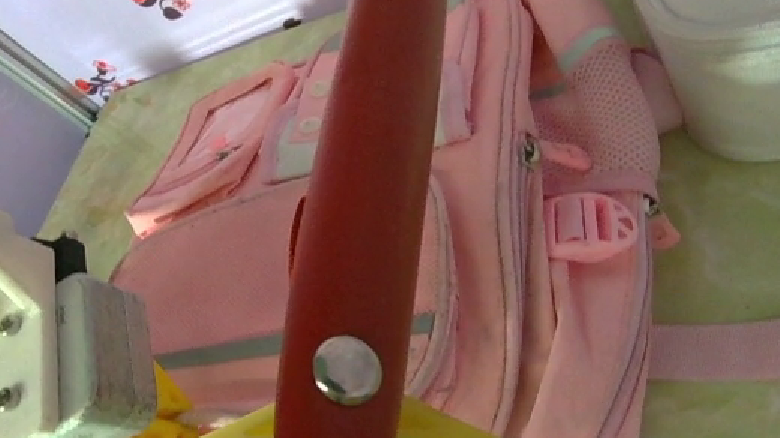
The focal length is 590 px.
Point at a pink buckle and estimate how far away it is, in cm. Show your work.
Position in the image: (591, 227)
Edge pixels: (546, 227), (638, 227)
Apparent span = 638 - 546 = 92 px
Physical span ≈ 3.7 cm
Distance = focal length × physical span / apparent span = 590 × 3.7 / 92 = 23.7 cm
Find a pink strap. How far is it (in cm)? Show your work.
Position in the image: (759, 350)
Edge pixels: (725, 325), (729, 379)
Apparent span = √((729 - 725)² + (379 - 325)²) = 54 px
Physical span ≈ 2.4 cm
Distance = focal length × physical span / apparent span = 590 × 2.4 / 54 = 26.2 cm
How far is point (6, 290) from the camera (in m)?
0.149
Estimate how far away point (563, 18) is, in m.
0.322
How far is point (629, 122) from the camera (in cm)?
27.1
